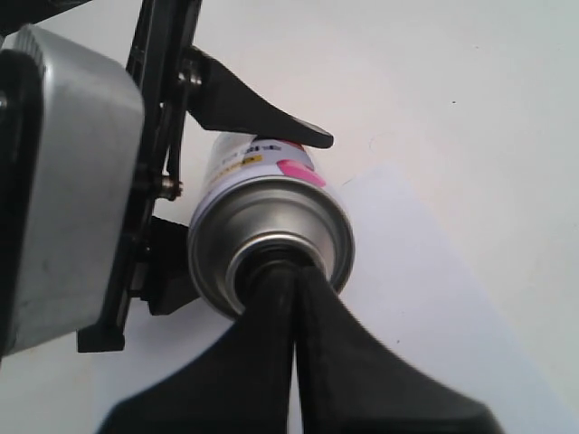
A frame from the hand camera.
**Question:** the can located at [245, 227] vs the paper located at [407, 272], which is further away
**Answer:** The paper.

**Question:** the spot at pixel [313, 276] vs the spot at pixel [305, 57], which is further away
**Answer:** The spot at pixel [305, 57].

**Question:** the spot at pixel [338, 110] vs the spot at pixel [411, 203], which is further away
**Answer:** The spot at pixel [338, 110].

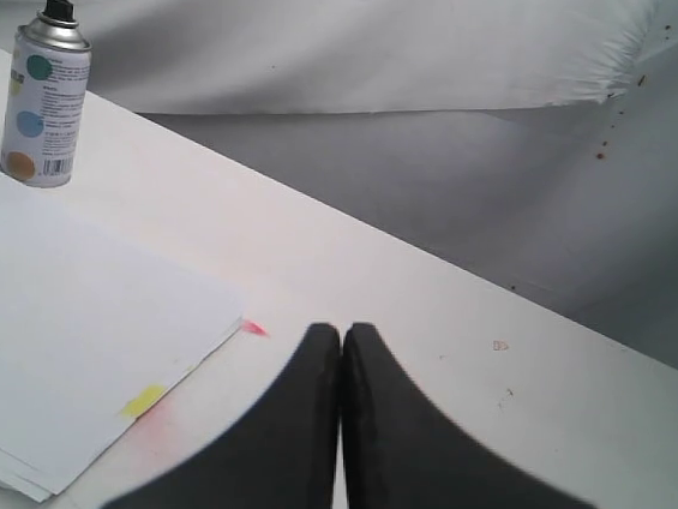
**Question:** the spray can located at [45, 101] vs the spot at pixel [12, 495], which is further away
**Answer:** The spray can located at [45, 101].

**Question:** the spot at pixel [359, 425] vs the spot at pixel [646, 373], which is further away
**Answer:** The spot at pixel [646, 373].

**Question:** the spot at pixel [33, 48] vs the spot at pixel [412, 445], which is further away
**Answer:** The spot at pixel [33, 48].

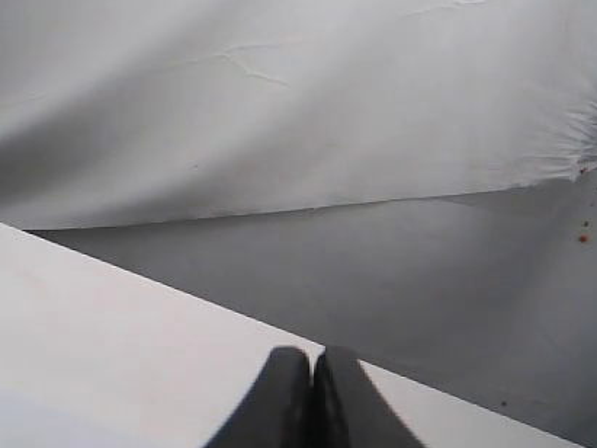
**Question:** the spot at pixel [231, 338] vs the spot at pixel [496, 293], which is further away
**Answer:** The spot at pixel [496, 293].

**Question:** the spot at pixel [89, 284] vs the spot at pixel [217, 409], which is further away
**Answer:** The spot at pixel [89, 284].

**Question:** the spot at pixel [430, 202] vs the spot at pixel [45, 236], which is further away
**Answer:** The spot at pixel [45, 236].

